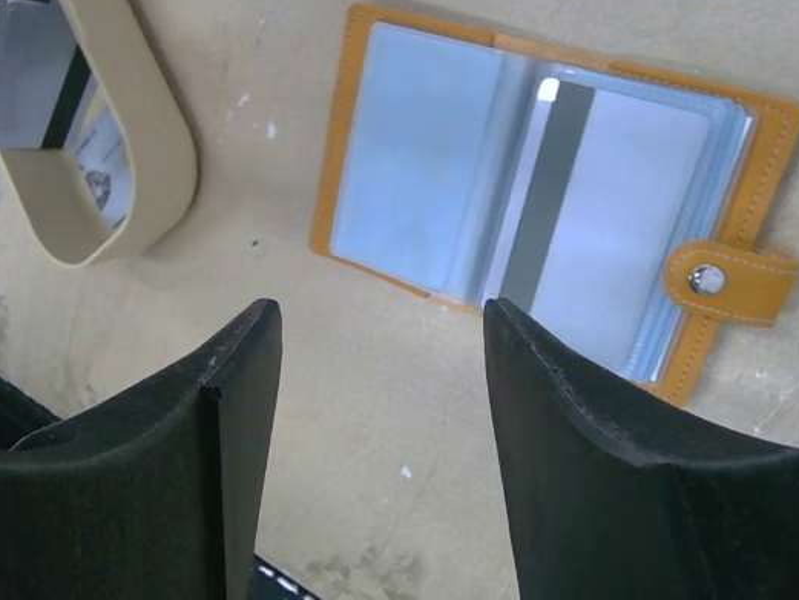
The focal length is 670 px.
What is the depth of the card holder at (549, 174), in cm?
23.1
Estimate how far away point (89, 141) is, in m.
0.37
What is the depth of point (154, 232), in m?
0.33
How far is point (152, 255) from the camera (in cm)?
36.4
